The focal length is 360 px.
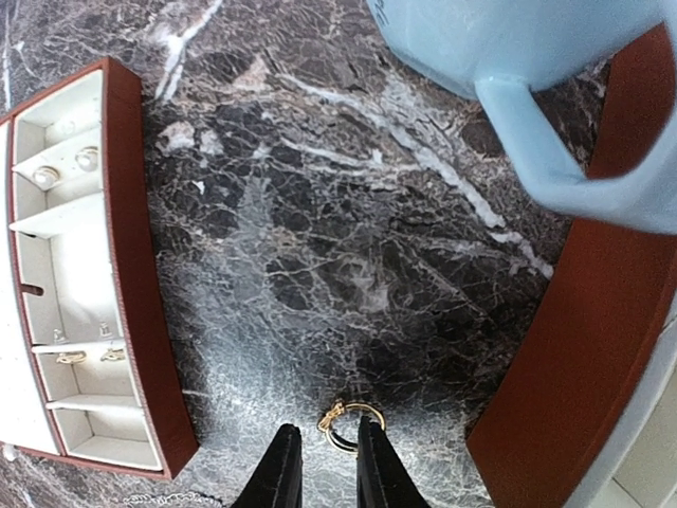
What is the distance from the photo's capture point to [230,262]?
0.123 m

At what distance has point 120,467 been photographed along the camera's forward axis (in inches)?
4.21

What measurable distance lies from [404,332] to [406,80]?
0.285ft

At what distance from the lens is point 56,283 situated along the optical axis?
0.416 feet

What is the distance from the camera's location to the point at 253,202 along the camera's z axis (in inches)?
4.78

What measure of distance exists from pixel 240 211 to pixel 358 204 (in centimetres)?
4.0

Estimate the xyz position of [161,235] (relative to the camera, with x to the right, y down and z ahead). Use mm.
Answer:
(-62, -7, 125)

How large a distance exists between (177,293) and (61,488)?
6.09 inches

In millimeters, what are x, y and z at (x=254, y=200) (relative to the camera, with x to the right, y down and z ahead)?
(-25, -19, 121)

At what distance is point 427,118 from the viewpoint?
0.115 metres

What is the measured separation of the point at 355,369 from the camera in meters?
0.120

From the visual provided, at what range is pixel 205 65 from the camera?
0.121 metres

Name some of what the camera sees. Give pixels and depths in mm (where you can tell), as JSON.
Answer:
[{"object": "worktop", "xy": [317, 232], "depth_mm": 120}, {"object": "blue mug", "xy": [549, 64], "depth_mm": 64}, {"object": "gold hoop", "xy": [349, 421]}]

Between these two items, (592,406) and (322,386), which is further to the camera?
(322,386)

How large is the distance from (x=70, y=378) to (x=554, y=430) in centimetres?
17.8

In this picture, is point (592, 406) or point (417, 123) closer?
point (592, 406)

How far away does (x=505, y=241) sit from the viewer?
11.4cm

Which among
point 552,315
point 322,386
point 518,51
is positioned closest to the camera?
point 518,51
